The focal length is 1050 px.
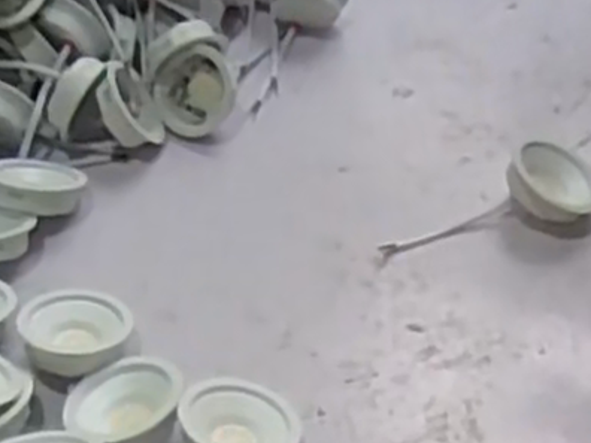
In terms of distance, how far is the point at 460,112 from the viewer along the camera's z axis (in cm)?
82.9

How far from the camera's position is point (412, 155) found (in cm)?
80.4

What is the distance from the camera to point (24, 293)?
707 mm

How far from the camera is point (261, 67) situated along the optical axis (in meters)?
0.871

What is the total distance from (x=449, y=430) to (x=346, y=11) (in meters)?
0.399

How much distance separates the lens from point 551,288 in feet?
2.342

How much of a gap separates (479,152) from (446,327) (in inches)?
6.76

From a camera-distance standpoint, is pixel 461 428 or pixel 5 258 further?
pixel 5 258

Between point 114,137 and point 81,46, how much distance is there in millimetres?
75

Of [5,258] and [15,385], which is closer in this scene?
[15,385]

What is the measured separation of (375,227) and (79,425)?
0.251m

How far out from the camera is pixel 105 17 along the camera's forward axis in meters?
0.823

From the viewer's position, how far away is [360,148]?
80.8 cm

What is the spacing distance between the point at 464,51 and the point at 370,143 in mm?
148

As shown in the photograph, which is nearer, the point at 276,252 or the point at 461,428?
the point at 461,428

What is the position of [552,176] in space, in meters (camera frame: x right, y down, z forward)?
(0.182, -0.032, 0.742)

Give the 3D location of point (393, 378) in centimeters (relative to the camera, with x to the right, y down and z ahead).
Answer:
(6.1, 9.8, 67.1)

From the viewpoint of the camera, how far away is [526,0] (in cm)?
94.7

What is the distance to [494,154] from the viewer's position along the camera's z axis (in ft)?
2.644

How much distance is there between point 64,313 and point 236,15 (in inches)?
13.17

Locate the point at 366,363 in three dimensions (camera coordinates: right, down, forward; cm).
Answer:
(4.5, 9.0, 68.1)
